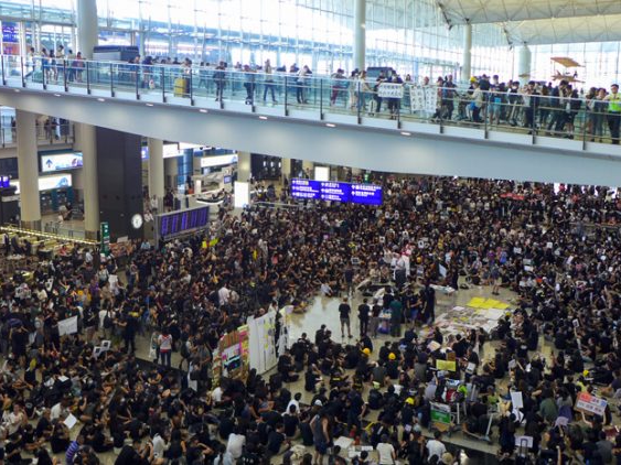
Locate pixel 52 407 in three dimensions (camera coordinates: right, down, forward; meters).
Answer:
(-4.60, 3.12, 13.63)

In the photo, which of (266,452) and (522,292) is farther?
(522,292)

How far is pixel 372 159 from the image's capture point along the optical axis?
1887 centimetres

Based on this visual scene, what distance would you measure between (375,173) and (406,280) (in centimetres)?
2286

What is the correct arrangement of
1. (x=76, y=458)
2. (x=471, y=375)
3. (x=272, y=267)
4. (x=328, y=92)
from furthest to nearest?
(x=272, y=267) > (x=328, y=92) > (x=471, y=375) > (x=76, y=458)

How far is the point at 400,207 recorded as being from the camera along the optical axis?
105ft

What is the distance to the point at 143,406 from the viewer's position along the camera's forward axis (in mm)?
12989

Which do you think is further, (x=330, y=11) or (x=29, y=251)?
(x=330, y=11)

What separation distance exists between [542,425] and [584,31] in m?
49.3

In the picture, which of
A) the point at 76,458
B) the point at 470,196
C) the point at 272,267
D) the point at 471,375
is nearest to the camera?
the point at 76,458

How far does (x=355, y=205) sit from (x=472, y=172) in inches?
568

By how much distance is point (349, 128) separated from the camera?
1905 centimetres

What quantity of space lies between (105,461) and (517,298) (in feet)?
44.2

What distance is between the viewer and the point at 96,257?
24.5 m

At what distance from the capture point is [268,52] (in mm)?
38748

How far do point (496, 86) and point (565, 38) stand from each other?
4513cm

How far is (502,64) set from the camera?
69.8 m

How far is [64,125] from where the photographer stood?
37.2 metres

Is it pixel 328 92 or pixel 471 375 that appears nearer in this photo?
pixel 471 375

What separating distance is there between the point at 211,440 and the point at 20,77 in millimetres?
17252

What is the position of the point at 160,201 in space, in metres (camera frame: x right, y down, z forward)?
(-6.82, -1.43, 34.71)

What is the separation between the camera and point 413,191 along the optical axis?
3744 cm

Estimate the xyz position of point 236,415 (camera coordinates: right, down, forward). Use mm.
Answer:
(-1291, 3212, 13329)
